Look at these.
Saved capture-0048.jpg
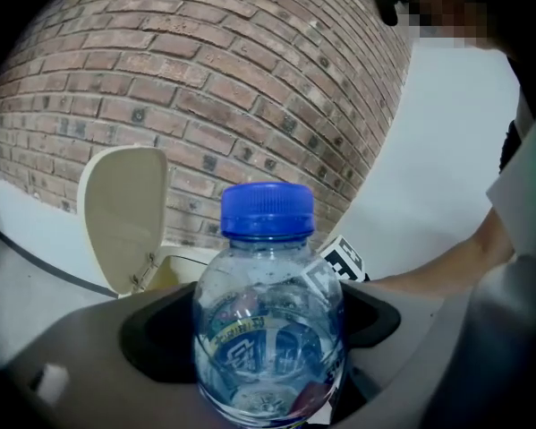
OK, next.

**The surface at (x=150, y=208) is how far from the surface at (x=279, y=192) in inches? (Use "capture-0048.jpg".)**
10.2

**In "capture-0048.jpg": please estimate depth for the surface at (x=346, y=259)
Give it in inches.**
6.4

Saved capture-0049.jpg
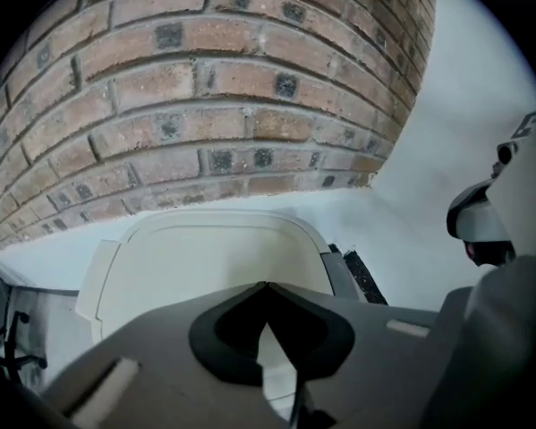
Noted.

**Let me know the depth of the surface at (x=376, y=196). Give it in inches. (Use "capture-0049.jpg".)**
17.3

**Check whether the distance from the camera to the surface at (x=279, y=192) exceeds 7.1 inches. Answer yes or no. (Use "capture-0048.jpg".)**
No.

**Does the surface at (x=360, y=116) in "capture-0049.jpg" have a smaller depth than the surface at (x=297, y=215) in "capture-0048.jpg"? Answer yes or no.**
No.

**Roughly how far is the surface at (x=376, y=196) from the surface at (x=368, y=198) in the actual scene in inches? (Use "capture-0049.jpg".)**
2.0

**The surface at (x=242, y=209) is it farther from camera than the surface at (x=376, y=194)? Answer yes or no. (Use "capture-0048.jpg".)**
No.

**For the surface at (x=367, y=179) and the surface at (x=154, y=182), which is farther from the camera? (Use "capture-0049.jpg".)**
surface at (x=367, y=179)

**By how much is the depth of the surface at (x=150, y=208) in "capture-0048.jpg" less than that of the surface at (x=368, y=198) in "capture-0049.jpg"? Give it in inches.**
8.9

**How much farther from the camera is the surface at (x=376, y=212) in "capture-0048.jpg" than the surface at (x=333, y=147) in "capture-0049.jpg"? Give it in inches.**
8.4

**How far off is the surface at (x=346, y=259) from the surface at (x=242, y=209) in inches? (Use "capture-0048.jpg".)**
6.4

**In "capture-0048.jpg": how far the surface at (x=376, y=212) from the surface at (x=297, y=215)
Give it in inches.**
23.7

